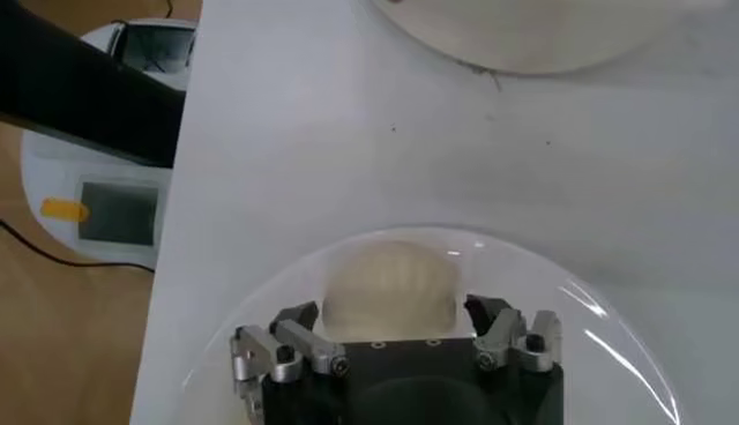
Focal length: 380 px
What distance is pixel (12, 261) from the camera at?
106.0 cm.
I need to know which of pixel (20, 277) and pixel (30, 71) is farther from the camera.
Pixel (20, 277).
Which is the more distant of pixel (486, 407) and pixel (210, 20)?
Pixel (210, 20).
